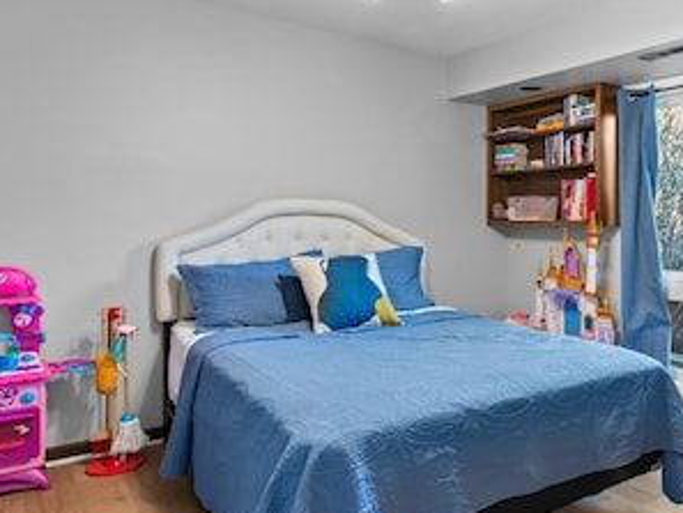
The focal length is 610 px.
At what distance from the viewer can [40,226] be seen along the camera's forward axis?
334cm

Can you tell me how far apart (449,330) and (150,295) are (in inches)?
62.9

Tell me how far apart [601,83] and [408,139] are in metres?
1.36

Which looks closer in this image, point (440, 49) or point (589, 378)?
point (589, 378)

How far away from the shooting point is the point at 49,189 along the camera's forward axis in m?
3.35

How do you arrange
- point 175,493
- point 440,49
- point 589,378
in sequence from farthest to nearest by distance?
point 440,49, point 175,493, point 589,378

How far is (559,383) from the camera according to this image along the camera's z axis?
205 cm

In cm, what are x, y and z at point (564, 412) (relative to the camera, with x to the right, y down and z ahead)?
(77, 54, 201)

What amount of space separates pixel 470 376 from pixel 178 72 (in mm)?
2368

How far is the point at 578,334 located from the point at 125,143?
2.79 m

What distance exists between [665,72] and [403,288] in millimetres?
1999

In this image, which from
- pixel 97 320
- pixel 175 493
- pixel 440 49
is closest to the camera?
pixel 175 493

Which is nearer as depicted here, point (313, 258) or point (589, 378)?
point (589, 378)

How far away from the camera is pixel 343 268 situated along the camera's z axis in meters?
3.30

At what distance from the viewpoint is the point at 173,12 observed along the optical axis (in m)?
3.51

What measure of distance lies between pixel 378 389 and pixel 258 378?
46cm

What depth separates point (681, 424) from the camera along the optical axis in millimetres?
2172

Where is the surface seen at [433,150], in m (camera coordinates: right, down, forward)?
(0.68, -0.76, 4.33)

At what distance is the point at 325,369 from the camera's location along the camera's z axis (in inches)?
92.6

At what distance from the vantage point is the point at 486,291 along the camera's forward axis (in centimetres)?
455

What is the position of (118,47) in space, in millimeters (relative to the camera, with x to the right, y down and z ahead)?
(-1065, -1066, 3424)

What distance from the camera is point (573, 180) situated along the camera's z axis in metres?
3.81

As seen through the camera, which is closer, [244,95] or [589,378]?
[589,378]
